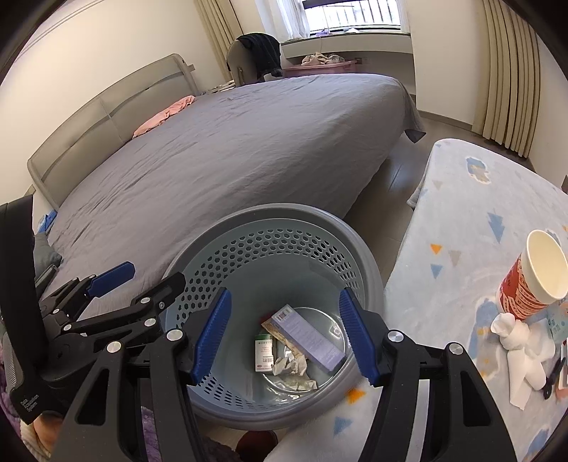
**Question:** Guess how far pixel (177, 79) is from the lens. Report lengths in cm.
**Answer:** 153.0 centimeters

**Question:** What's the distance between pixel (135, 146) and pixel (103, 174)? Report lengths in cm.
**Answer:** 28.1 centimeters

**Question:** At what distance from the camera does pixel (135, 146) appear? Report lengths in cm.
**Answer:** 106.5 centimeters

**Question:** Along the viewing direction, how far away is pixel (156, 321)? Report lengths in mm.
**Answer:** 95 millimeters

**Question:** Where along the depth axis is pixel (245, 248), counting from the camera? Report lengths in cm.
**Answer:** 33.2 centimeters

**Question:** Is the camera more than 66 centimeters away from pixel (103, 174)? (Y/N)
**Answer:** Y

